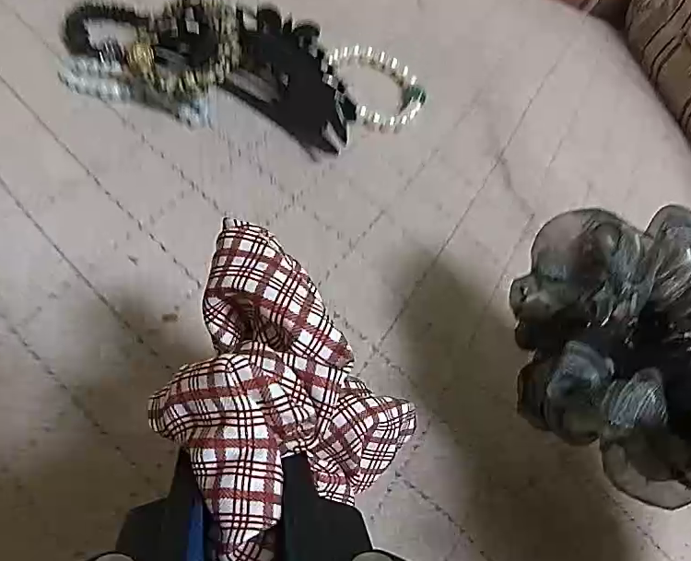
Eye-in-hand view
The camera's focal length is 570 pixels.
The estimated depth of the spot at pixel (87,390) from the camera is 176 millimeters.
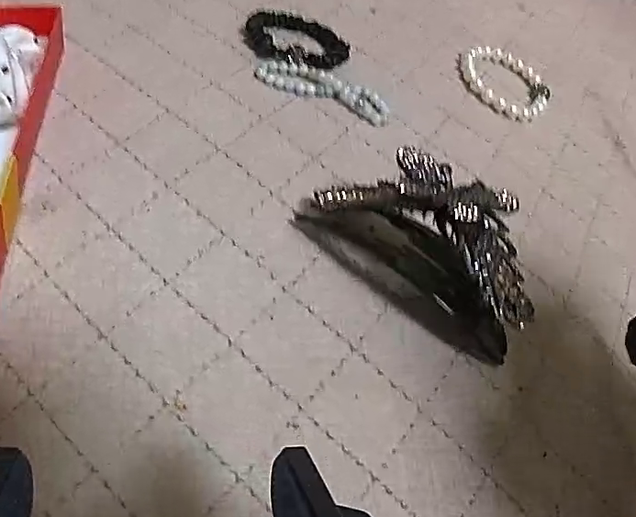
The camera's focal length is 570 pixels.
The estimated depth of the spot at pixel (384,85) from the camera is 324 millimeters.
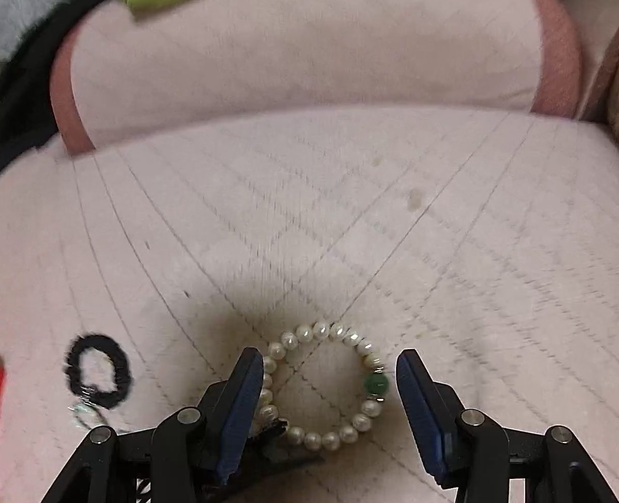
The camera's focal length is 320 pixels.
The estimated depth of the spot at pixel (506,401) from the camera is 130 millimeters.
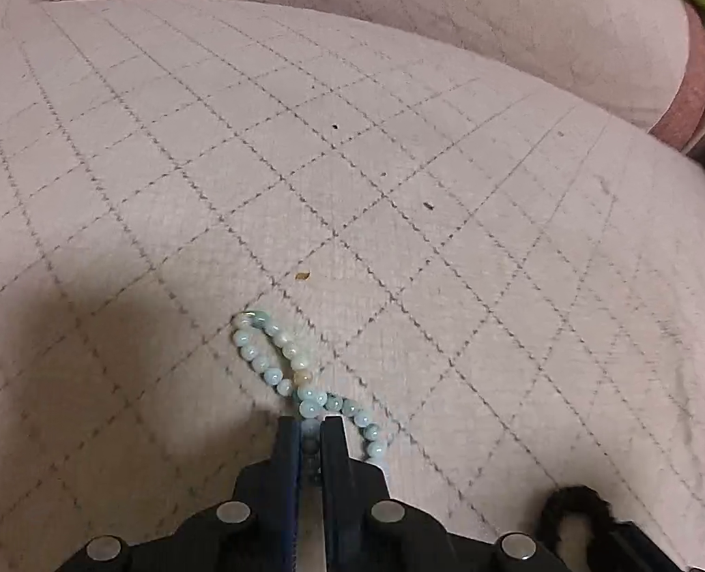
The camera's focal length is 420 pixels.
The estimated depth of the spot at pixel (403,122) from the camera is 226 millimeters.
